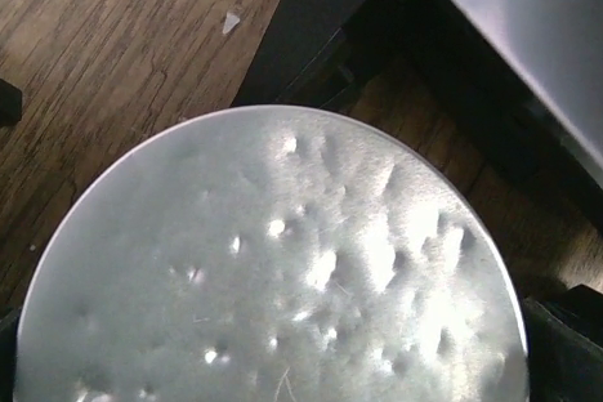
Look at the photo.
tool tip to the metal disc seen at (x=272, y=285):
1.8 cm
